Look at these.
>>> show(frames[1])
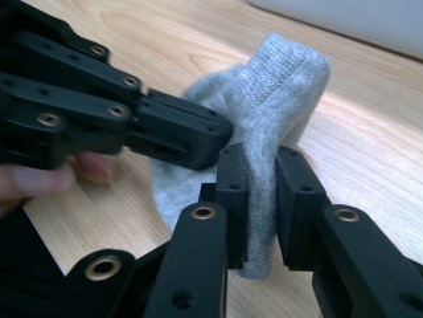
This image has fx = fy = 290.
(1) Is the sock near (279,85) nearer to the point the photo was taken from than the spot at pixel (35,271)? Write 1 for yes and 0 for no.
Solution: 1
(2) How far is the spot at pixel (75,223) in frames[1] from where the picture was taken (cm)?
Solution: Around 15.3 centimetres
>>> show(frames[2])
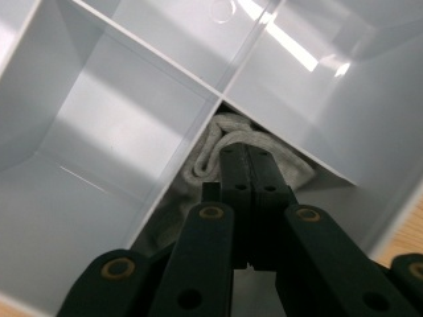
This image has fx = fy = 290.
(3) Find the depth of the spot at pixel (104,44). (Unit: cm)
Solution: Around 14.1 centimetres
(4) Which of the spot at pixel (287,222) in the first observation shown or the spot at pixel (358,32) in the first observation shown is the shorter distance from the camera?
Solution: The spot at pixel (287,222) in the first observation shown
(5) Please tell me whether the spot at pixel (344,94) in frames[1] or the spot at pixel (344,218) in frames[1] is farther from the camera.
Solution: The spot at pixel (344,94) in frames[1]
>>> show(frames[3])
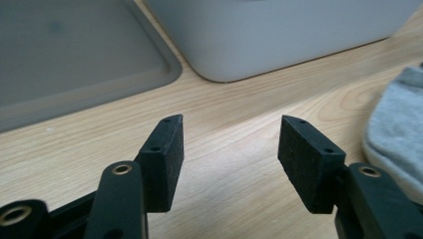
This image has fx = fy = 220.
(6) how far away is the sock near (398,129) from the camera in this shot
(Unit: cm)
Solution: Around 15.4 centimetres
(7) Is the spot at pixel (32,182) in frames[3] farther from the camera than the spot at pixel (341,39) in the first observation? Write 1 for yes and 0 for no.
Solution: 0
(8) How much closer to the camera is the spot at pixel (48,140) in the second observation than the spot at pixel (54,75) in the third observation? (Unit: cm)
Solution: 3.2 centimetres
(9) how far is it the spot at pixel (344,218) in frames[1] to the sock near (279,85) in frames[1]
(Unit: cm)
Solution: Around 4.7 centimetres
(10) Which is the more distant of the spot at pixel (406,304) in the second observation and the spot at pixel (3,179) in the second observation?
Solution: The spot at pixel (3,179) in the second observation
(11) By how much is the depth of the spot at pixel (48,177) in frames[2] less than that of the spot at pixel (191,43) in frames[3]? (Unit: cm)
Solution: 4.6 centimetres
